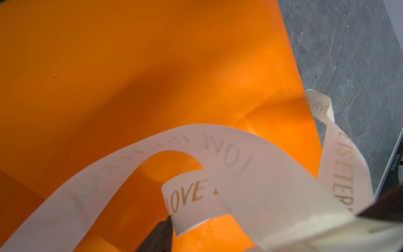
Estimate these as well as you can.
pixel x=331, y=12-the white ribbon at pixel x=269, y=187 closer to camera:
The white ribbon at pixel x=269, y=187
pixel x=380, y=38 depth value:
0.36 m
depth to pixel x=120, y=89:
0.12 m
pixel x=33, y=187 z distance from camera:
0.11 m
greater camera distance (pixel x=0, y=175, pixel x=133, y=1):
Pixel x=133, y=1
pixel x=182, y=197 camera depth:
0.11 m
